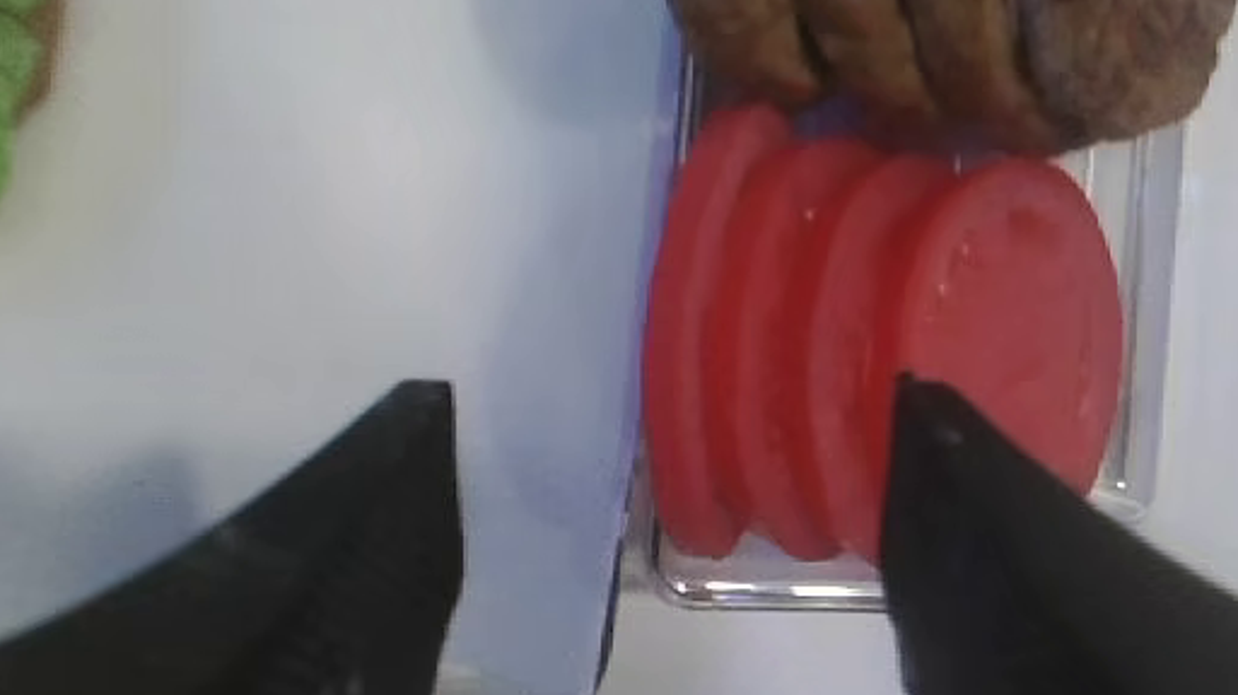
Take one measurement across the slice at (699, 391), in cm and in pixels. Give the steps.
Actual span ~ 7.7 cm
Endpoints: (683, 548), (730, 112)
Apparent span = sqrt((730 - 683)**2 + (548 - 112)**2) = 439 px
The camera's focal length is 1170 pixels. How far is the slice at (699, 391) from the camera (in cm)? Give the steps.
Distance from the camera = focal length * actual span / apparent span = 1170 * 7.7 / 439 = 20.5 cm
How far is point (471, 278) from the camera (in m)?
0.246
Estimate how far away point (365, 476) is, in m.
0.095
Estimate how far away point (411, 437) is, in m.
0.102
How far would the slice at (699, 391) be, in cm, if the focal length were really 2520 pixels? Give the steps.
Distance from the camera = focal length * actual span / apparent span = 2520 * 7.7 / 439 = 44.2 cm
